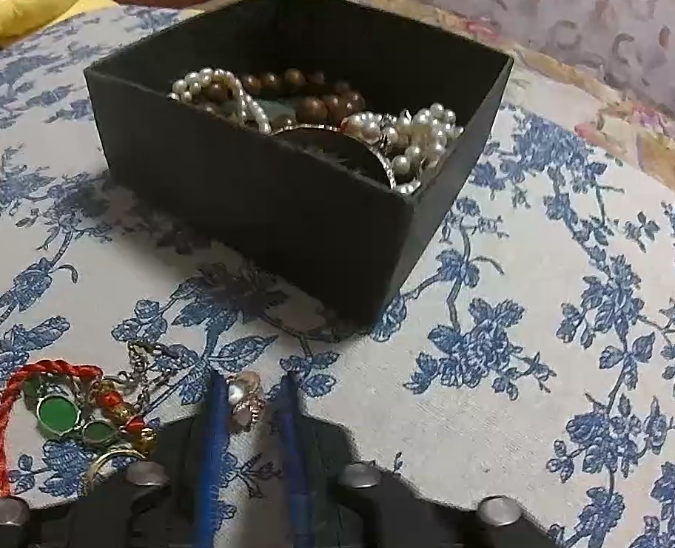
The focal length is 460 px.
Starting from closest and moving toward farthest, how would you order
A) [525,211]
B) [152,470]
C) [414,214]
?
[152,470]
[414,214]
[525,211]

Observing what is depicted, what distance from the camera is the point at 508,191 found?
20.7 cm

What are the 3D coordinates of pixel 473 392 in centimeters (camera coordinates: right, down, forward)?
(4.5, 3.7, 14.0)

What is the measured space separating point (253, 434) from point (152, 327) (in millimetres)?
49

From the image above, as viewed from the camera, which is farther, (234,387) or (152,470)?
(234,387)

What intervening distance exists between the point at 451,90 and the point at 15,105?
25.5cm

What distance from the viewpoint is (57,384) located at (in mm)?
119

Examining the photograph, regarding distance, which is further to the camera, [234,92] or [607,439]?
[234,92]

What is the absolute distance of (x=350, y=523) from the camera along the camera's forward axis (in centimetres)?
7.3

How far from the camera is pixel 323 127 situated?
175mm

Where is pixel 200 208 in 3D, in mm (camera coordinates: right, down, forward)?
(-48, -23, 156)

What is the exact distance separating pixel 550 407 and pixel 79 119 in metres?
0.260

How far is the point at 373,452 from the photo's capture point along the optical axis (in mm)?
124

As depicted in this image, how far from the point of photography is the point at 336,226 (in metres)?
0.125

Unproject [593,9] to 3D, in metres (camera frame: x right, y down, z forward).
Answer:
(1.136, -1.072, 1.454)

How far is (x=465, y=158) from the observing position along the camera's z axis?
15.8cm

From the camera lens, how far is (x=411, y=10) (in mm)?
1178

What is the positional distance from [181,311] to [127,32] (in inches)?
10.76

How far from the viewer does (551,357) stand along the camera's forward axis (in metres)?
0.152

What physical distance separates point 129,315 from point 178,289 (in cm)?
2.0

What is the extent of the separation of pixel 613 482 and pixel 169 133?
0.190m

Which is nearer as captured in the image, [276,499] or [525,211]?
[276,499]

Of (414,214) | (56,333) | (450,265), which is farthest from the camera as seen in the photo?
(450,265)
